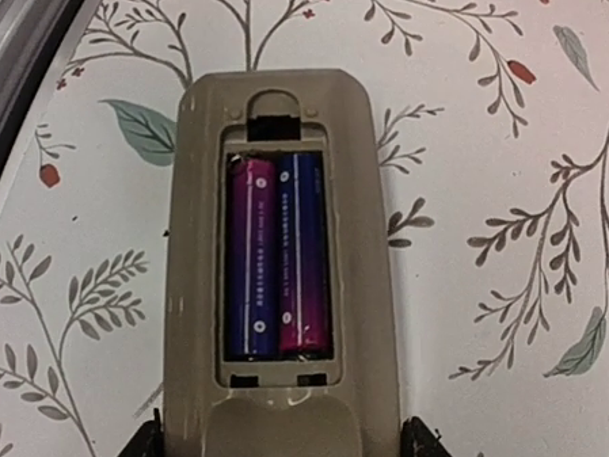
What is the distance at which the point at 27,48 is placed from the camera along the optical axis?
14.1 cm

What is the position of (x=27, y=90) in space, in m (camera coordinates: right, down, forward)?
(-0.095, -0.047, 0.134)

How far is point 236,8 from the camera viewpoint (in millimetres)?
145

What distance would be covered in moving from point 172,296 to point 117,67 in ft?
0.269

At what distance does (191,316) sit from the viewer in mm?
94

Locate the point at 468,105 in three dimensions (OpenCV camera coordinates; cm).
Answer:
(5.2, -3.8, 13.5)

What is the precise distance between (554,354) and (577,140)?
71mm

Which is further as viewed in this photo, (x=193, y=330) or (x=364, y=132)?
(x=364, y=132)

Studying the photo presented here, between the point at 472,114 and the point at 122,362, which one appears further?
the point at 472,114

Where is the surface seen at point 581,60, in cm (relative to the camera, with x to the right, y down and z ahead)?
(10.7, -6.2, 14.7)

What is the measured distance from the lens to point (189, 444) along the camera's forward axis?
8.4 cm

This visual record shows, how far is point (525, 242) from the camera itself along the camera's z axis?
120mm

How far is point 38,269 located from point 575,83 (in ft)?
0.604

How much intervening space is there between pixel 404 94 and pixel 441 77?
0.015 m

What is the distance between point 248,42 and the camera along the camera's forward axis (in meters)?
0.139

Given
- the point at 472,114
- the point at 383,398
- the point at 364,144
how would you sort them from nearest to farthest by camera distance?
the point at 383,398 → the point at 364,144 → the point at 472,114

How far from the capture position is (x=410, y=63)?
5.49 inches

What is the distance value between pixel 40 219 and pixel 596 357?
6.30 inches

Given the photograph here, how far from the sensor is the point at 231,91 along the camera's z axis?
0.114 m

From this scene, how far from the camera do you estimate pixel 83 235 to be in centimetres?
11.4

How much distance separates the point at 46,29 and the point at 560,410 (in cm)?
21.0

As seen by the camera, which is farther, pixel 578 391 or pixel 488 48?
pixel 488 48

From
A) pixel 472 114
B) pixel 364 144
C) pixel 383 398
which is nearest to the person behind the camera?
pixel 383 398
